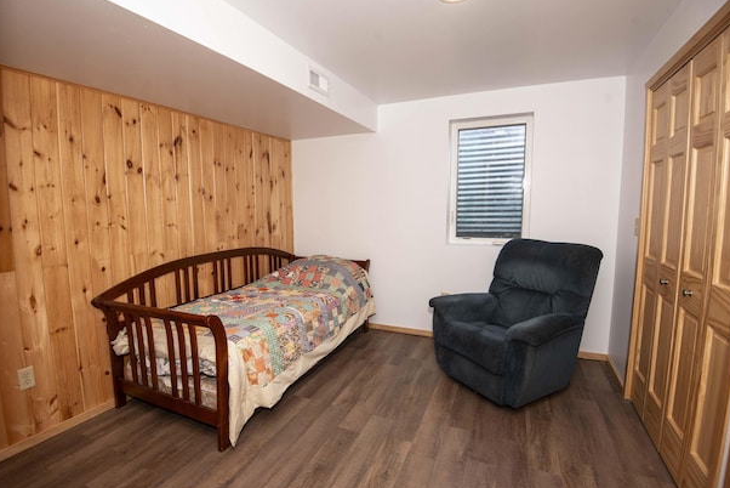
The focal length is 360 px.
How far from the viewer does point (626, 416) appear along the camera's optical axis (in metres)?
2.27

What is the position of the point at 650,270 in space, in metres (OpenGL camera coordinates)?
(1.74, -0.16, -2.23)

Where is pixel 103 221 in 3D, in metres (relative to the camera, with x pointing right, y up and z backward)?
(-1.70, 0.15, -2.29)

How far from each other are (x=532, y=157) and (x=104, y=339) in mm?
3600

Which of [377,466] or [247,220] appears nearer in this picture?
[377,466]

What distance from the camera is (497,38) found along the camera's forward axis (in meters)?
2.23

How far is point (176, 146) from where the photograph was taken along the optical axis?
9.00 feet

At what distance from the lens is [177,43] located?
5.35 feet

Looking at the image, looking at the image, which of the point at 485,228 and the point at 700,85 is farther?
the point at 485,228

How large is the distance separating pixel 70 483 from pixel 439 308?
2.37m

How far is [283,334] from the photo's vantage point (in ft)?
7.64

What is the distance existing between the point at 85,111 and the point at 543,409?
347 centimetres

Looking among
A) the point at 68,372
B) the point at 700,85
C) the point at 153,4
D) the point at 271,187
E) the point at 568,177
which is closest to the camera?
the point at 153,4

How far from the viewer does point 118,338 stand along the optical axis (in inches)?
89.3

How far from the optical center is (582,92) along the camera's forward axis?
3.02m

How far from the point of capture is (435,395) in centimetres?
255

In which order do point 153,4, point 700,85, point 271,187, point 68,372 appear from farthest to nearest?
point 271,187
point 68,372
point 700,85
point 153,4

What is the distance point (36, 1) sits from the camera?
1295mm

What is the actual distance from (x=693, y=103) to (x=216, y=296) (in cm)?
324

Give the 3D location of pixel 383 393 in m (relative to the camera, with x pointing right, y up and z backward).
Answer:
(0.13, -1.08, -2.57)

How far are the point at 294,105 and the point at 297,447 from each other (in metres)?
2.27

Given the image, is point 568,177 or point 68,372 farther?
point 568,177

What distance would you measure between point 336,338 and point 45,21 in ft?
8.29
